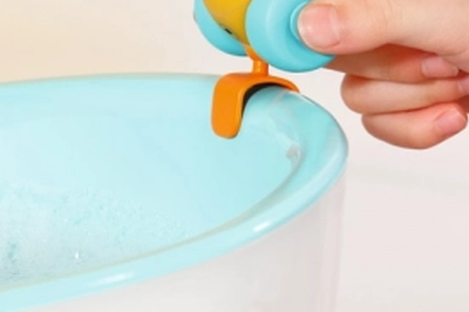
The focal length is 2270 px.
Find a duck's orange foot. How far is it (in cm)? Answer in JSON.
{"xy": [238, 97], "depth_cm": 65.1}
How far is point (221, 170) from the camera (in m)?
0.657
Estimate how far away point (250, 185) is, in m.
0.646
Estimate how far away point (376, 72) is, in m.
0.701
